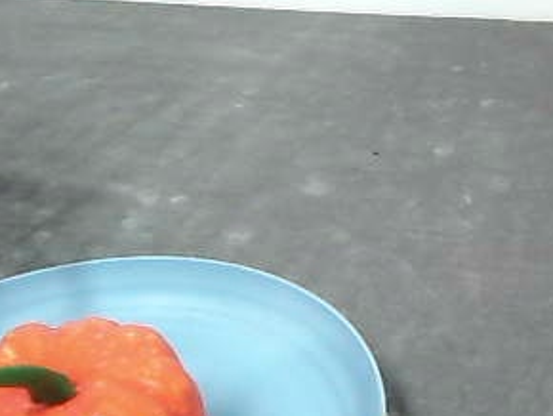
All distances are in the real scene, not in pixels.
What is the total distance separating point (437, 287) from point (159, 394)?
0.562ft

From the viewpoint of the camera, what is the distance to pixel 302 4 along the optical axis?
2.625 ft

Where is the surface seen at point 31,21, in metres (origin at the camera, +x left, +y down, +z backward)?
(0.210, -0.159, -0.794)

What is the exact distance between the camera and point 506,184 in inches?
18.44

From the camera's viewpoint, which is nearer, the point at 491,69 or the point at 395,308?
the point at 395,308

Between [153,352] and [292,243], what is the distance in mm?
172

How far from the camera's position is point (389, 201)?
1.509 ft

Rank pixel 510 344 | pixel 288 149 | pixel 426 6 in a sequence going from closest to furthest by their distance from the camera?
pixel 510 344, pixel 288 149, pixel 426 6

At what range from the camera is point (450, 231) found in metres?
0.43

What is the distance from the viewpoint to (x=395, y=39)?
70.6 cm

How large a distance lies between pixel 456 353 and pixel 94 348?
14.8cm

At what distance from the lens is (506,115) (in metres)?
0.55

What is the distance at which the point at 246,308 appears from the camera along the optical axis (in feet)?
1.17

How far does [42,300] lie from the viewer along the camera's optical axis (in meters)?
0.37

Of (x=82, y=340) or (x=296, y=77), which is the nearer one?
(x=82, y=340)

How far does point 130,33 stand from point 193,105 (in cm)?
18.0

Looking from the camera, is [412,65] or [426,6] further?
[426,6]

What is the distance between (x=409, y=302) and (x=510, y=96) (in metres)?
0.26

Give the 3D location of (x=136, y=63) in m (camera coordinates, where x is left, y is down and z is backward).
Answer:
(0.105, -0.109, -0.684)

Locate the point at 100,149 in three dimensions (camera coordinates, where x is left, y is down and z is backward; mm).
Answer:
(106, -35, -544)

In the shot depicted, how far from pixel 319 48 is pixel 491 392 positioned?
16.86 inches

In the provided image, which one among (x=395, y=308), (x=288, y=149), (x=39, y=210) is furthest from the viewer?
(x=288, y=149)

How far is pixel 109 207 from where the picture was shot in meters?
0.48
